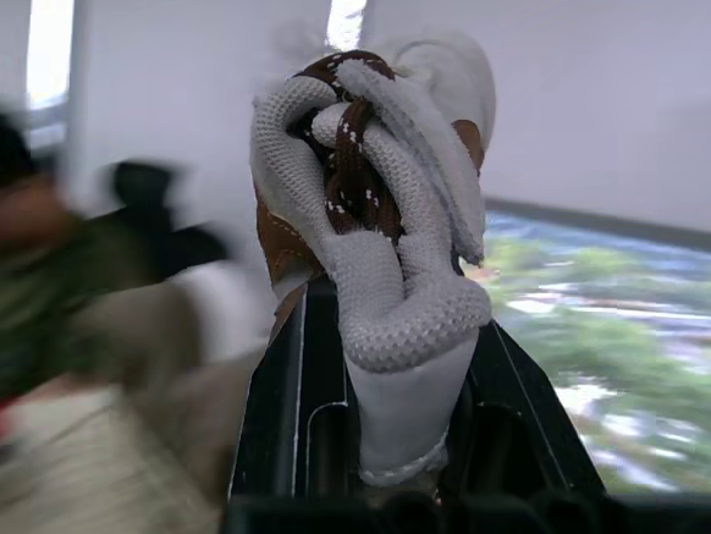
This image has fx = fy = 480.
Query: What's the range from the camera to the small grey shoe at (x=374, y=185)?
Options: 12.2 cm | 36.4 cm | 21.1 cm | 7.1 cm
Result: 7.1 cm
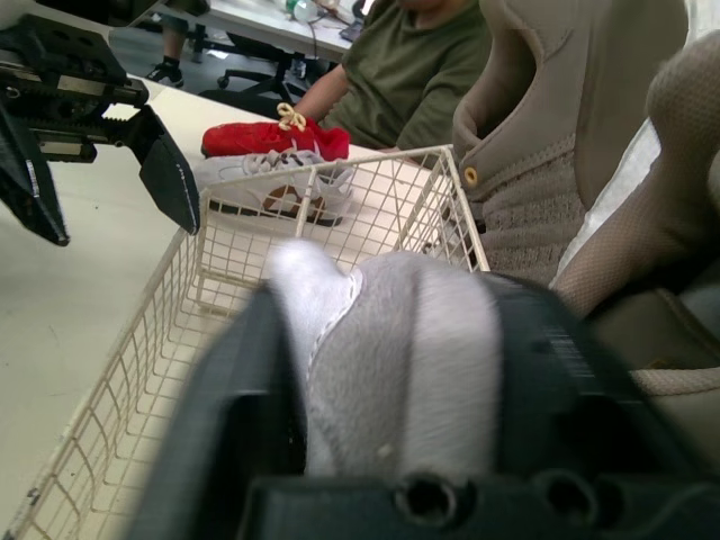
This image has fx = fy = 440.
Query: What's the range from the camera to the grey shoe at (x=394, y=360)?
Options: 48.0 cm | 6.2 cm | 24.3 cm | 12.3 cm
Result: 6.2 cm
